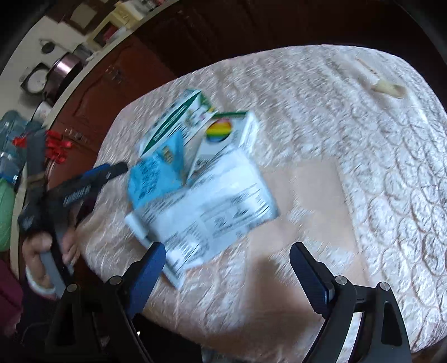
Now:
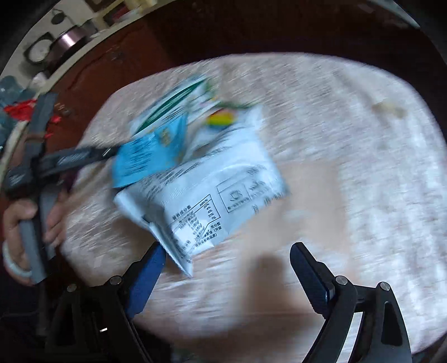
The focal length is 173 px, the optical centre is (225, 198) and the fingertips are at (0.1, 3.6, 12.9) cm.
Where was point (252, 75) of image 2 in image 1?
[244, 79]
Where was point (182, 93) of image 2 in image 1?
[179, 110]
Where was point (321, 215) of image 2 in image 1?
[323, 212]
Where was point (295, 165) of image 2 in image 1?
[294, 166]
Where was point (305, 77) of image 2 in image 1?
[296, 72]
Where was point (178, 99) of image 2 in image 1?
[177, 116]
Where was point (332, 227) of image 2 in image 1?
[334, 223]
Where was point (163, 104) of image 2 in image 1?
[164, 122]
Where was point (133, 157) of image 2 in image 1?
[144, 176]
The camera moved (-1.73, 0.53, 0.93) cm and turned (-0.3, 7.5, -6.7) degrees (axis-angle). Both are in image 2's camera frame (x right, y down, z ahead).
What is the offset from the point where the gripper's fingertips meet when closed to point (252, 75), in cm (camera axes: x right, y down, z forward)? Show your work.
Same point in image 1: (244, 79)
Lens distortion: too large to triangulate
Estimated depth ≈ 21.1 cm
Right of the camera ≈ 4.0 cm
Down from the camera ≈ -18.7 cm
Offset = (right, down, depth) − fingertips = (4.0, -18.7, 21.1) − (0.1, 3.6, 12.9) = (3.9, -22.3, 8.2) cm
Is that point where the fingertips would close? no
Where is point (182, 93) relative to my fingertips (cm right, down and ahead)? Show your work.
Same point in image 1: (179, 110)
Lens distortion: too large to triangulate
Estimated depth ≈ 16.8 cm
Right of the camera ≈ -5.0 cm
Down from the camera ≈ -12.2 cm
Offset = (right, down, depth) − fingertips = (-5.0, -12.2, 16.8) − (0.1, 3.6, 12.9) = (-5.1, -15.8, 3.9) cm
Is that point where the fingertips would close? no
